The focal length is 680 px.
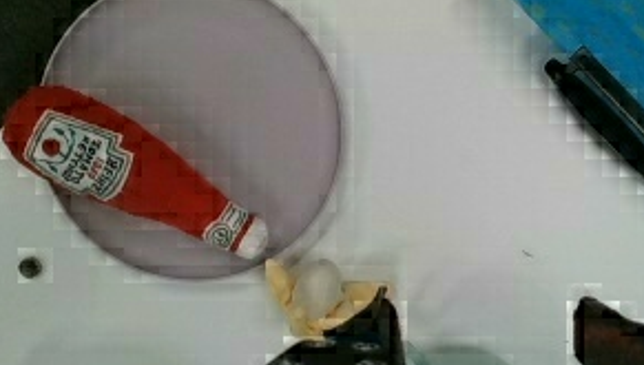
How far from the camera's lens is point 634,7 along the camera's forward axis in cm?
52.3

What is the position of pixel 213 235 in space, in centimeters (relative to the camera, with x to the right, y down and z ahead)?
(-8.1, 4.0, 51.7)

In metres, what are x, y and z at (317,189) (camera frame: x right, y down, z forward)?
(-0.004, 0.005, 0.552)

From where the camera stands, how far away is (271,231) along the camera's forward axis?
1.804 ft

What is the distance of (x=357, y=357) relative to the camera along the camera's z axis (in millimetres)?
127

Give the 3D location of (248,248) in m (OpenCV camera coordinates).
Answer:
(-0.056, 0.051, 0.522)

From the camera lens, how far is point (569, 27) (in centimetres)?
52.4

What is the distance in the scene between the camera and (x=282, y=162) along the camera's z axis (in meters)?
0.555

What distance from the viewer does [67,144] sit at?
0.496 m

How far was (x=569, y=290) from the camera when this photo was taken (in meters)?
0.547

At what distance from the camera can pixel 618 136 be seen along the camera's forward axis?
52.7 centimetres

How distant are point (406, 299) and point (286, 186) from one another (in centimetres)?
13.3

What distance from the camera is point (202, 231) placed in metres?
0.515
